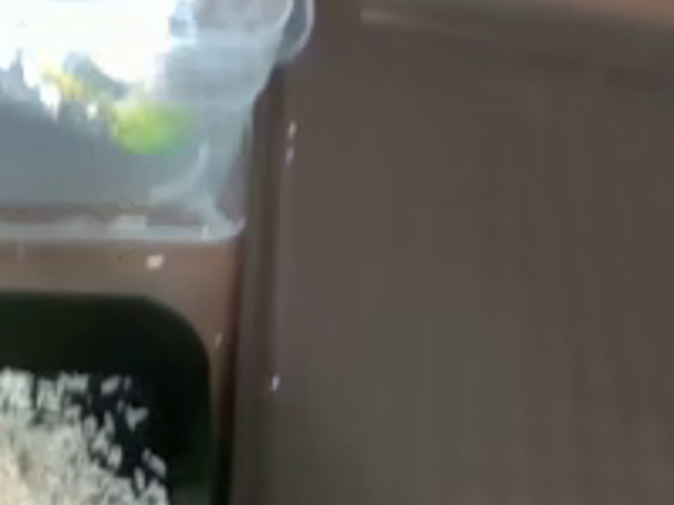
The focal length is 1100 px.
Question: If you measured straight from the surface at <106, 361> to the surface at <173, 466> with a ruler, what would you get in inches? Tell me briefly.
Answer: Best guess: 1.7 inches.

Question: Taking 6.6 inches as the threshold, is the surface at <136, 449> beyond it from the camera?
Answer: Yes

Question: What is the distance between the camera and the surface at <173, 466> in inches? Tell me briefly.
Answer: I'd estimate 14.1 inches.

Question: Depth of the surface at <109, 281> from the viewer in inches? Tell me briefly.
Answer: About 15.5 inches.

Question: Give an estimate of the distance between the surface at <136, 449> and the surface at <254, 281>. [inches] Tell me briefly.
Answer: ~3.1 inches

